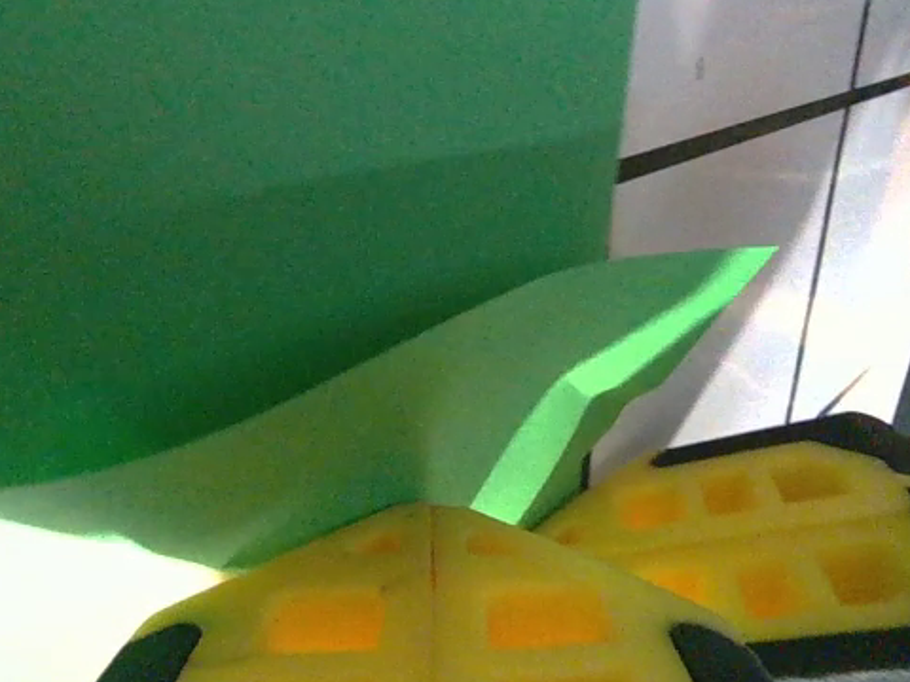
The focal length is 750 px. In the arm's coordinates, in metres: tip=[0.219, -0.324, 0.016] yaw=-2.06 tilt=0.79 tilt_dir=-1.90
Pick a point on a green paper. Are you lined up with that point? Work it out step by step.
Green paper: pixel (480, 413)
Spot straight below the gripper: (388, 521)
Error right in the picture ~ 0.008 m
Error up in the picture ~ 0.017 m
Picture right, in the arm's axes = (cos(yaw), sin(yaw)) = (cos(-2.06), sin(-2.06)) = (-0.470, -0.883)
Picture up, in the arm's axes = (-sin(yaw), cos(yaw)) = (0.883, -0.470)
Move = error right * picture right + error up * picture up = 0.008 * (-0.470, -0.883) + 0.017 * (0.883, -0.470) = (0.011, -0.015) m
New position = tip + move = (0.219, -0.324) + (0.011, -0.015) = (0.230, -0.339) m
Distance to move = sqrt(0.011**2 + (-0.015)**2) = 0.019 m
Lined up (within 0.02 m)? 0.019 < 0.02, so yes
